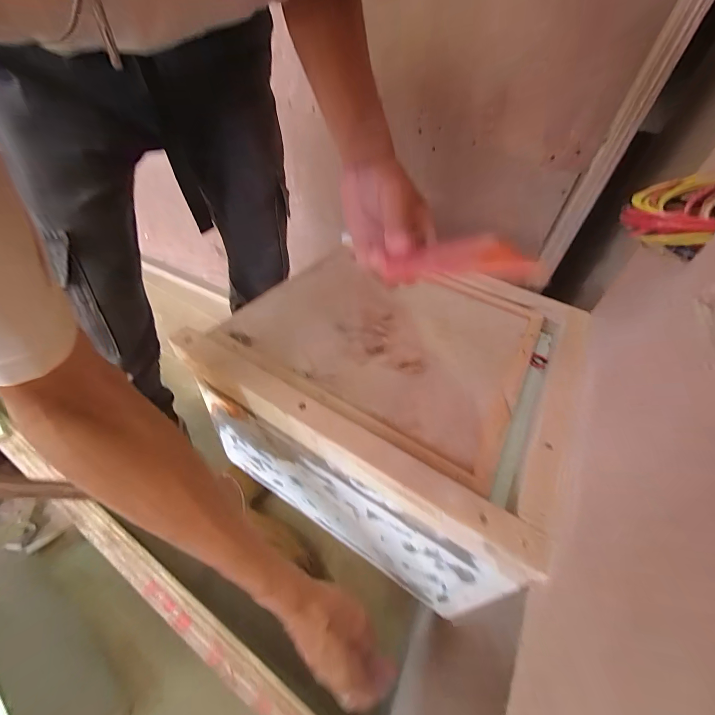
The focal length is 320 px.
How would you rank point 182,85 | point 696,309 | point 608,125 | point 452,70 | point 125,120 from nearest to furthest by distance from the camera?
1. point 696,309
2. point 125,120
3. point 182,85
4. point 608,125
5. point 452,70

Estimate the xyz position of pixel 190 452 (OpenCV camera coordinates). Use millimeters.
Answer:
(-155, 88, 298)

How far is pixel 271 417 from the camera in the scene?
308 millimetres

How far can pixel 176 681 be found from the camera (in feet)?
1.749

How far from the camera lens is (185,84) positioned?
1.376ft

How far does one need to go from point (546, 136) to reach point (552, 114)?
3.1 centimetres

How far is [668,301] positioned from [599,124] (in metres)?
0.440

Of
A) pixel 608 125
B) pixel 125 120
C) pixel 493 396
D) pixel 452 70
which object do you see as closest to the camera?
pixel 493 396

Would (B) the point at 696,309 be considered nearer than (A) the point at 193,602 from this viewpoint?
Yes

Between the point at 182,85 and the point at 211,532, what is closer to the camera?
the point at 211,532

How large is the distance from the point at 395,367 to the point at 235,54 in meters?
0.476

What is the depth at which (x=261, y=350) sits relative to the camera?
1.155 ft

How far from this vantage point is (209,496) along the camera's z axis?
0.284 m

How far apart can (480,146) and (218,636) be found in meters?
0.887

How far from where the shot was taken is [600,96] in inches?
18.94

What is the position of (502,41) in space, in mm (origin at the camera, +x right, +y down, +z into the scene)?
(230, -501, 508)

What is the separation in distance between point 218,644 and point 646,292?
636mm

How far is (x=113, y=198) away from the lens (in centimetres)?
41.2

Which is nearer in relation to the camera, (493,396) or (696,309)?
(696,309)

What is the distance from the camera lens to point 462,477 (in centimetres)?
26.4

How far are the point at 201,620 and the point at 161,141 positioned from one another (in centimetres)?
63.8

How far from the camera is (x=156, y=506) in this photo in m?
0.251

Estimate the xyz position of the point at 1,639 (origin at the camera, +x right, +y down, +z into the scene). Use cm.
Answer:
(-48.4, 38.4, 43.6)
